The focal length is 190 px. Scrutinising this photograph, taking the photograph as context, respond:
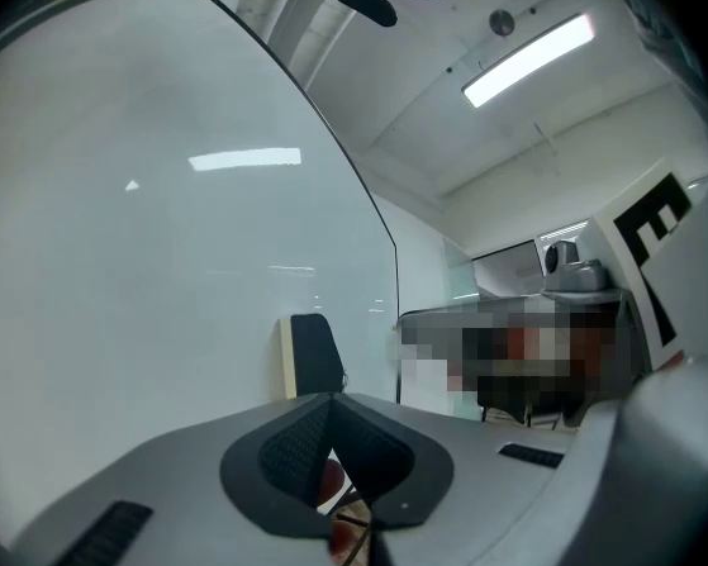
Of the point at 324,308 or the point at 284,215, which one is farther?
the point at 324,308

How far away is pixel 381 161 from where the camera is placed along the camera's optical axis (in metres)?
2.15

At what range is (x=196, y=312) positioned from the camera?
0.13m

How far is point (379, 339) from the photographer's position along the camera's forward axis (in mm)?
616

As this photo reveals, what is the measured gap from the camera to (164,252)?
0.347 ft

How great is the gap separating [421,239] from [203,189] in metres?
2.02

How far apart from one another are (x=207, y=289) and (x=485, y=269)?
3628mm

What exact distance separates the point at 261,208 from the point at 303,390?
22.3 cm

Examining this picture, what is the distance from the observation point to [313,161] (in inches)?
13.18

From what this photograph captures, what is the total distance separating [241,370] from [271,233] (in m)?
0.16

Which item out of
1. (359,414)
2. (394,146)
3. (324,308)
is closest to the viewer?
(359,414)

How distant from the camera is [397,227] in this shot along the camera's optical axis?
173.7 centimetres

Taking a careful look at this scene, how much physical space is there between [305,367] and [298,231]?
19.1cm

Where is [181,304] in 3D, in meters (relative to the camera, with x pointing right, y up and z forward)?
(-0.135, -0.015, 0.116)

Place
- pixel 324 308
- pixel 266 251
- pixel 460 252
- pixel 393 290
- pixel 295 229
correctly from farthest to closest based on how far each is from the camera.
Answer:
1. pixel 460 252
2. pixel 393 290
3. pixel 324 308
4. pixel 295 229
5. pixel 266 251

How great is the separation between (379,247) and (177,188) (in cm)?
66.6

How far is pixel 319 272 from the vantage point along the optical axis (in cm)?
31.4

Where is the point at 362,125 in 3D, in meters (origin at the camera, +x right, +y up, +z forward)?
(0.114, 1.589, 1.658)

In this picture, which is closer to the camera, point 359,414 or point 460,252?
point 359,414

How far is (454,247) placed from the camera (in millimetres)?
2462

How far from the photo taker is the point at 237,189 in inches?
6.90

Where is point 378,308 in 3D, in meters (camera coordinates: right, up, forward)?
(0.081, -0.084, 0.631)

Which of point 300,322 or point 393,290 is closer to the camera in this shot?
point 300,322
